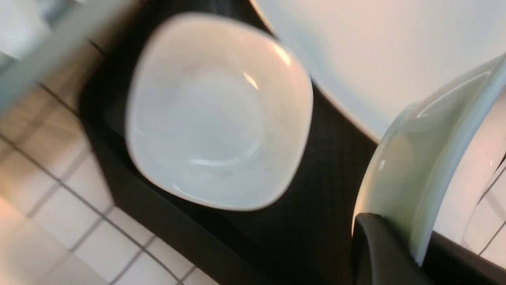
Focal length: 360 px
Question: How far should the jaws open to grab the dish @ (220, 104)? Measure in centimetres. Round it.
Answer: Looks like 12 centimeters.

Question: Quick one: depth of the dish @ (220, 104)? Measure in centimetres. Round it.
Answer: Looks like 26 centimeters.

